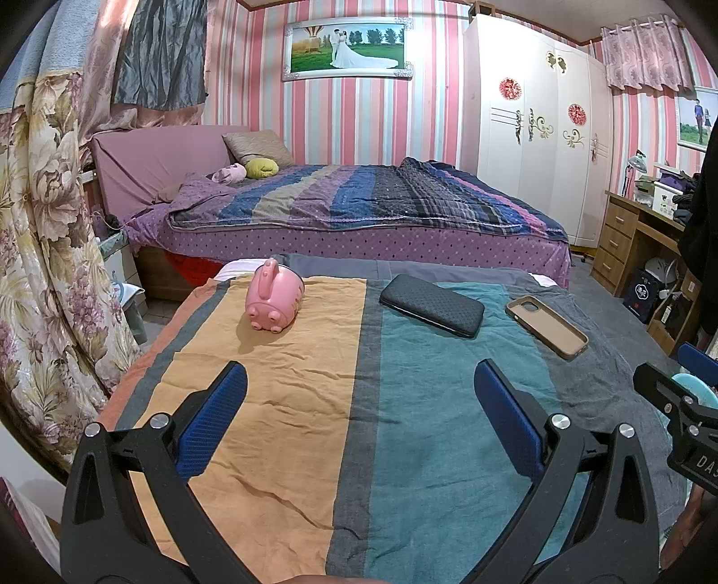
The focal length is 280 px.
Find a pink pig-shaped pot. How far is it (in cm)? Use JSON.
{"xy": [275, 293], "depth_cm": 33.9}
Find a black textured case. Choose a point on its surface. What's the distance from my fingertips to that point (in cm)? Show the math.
Where the fingertips would meet: at (358, 358), depth ≈ 13.1 cm
Black textured case: at (425, 301), depth ≈ 40.1 cm
Ahead = object depth - fingertip depth = 40.1 - 13.1 = 27.0 cm
Right of the fingertips ≈ 9.8 cm
Down from the fingertips ≈ -1.3 cm
Distance = √(ahead² + right² + down²) = √(27.0² + 9.8² + (-1.3)²) = 28.8 cm
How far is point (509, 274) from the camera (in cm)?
49.4
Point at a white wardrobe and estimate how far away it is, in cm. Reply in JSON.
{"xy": [537, 139], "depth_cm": 176.6}
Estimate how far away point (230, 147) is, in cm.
207.5
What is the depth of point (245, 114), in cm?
241.8
